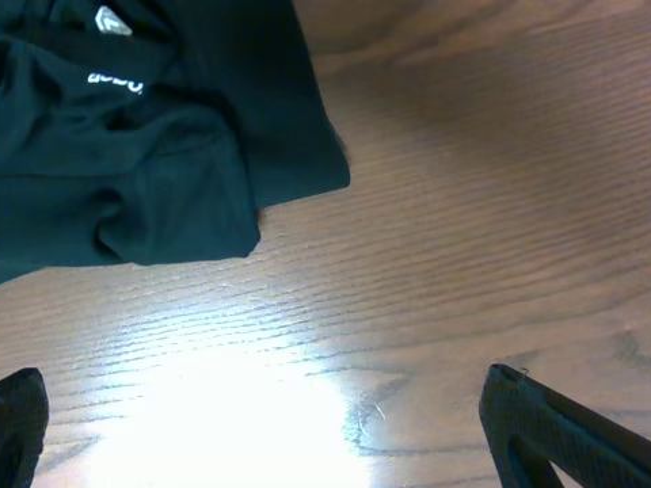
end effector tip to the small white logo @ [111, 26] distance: 22 centimeters
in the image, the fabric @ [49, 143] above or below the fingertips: above
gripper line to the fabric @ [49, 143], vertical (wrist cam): up: 2 centimeters
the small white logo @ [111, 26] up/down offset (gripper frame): up: 8 centimeters
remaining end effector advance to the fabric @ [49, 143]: 17 centimeters
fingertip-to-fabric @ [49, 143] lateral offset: left: 12 centimeters
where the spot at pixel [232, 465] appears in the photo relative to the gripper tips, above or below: below
